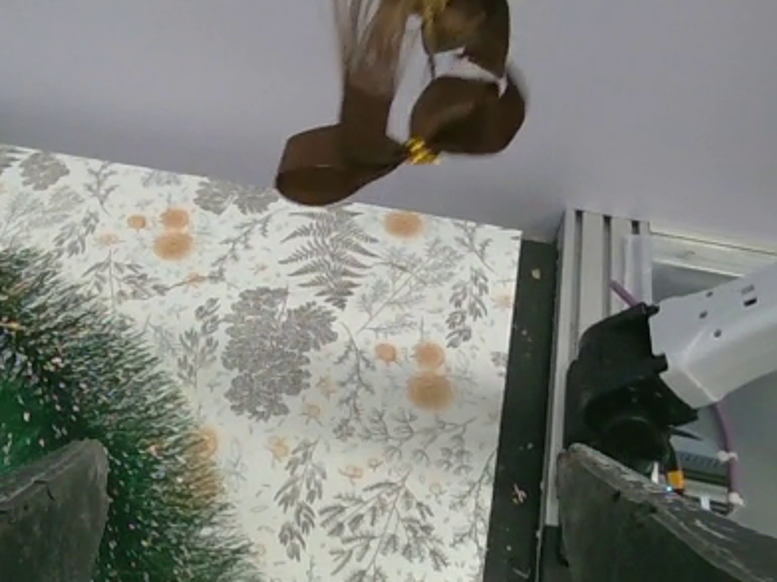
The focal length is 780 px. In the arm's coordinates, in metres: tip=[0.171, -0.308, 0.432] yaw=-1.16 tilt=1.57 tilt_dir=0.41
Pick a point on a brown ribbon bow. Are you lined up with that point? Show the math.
Brown ribbon bow: at (340, 157)
Going straight down, the gripper lands: below the picture
Error right in the picture ≈ 0.003 m
Error up in the picture ≈ 0.131 m
Picture right, in the arm's axes = (cos(yaw), sin(yaw)) = (cos(-1.16), sin(-1.16)) = (0.399, -0.917)
Picture up, in the arm's axes = (-sin(yaw), cos(yaw)) = (0.917, 0.399)
Move = error right * picture right + error up * picture up = 0.003 * (0.399, -0.917) + 0.131 * (0.917, 0.399) = (0.121, 0.050) m
New position = tip + move = (0.171, -0.308) + (0.121, 0.050) = (0.292, -0.258) m
Length of the move = sqrt(0.121^2 + 0.050^2) = 0.131 m
Lined up (within 0.02 m)? 0.131 >= 0.02, so no
